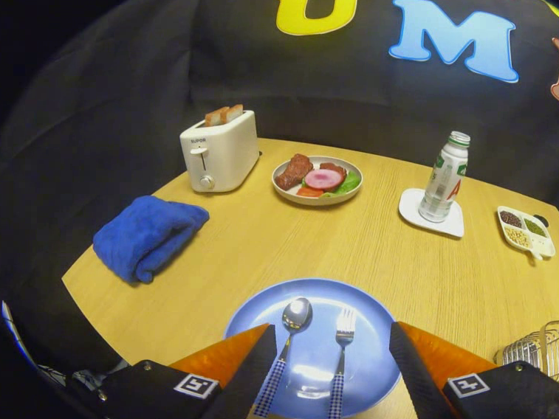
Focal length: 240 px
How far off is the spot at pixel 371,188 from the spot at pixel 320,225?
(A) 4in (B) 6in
B
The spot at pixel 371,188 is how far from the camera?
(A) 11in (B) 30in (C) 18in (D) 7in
C
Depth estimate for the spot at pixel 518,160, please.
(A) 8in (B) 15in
B
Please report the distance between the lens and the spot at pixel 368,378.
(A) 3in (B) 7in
B
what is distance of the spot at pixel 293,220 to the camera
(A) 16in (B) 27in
A
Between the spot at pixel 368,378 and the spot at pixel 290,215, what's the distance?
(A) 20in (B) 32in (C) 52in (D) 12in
D
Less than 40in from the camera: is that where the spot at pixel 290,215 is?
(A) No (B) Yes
B
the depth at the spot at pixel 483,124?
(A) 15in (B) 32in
A
